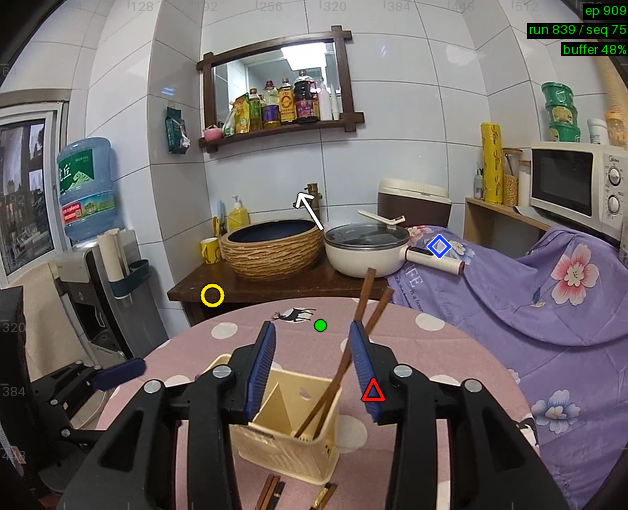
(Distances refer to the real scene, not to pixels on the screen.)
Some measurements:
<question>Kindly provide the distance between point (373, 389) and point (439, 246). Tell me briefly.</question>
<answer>About 0.67 m, straight-line.</answer>
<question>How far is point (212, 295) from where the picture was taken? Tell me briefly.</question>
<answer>The depth is 0.76 m.</answer>
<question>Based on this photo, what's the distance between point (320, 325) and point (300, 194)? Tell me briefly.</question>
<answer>Around 0.71 m.</answer>
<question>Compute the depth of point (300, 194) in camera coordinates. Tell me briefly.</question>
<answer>Maybe 1.08 m.</answer>
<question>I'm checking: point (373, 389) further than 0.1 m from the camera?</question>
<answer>no</answer>
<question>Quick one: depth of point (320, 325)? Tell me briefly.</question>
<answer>0.55 m or so.</answer>
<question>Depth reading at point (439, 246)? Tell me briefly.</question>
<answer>Estimated at 0.64 m.</answer>
